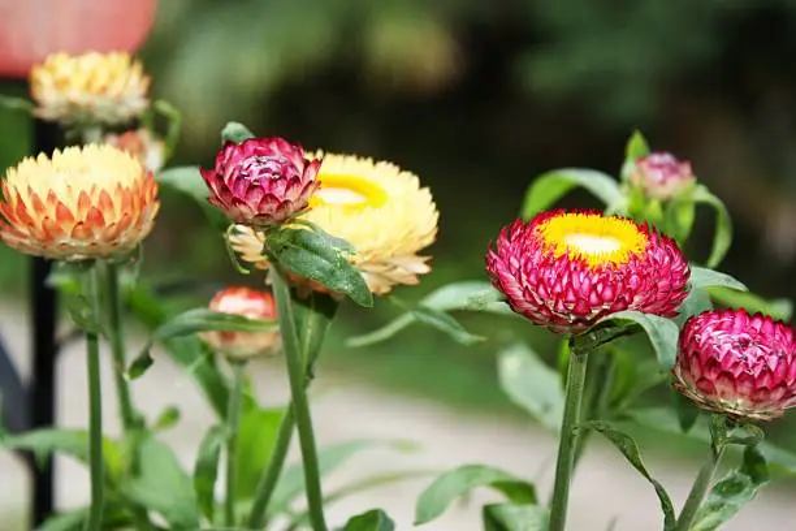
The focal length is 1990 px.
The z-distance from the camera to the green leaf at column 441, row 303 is 56.1 centimeters.
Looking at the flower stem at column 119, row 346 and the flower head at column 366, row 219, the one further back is the flower stem.
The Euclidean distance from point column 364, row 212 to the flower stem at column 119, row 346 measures 11.3 centimeters.
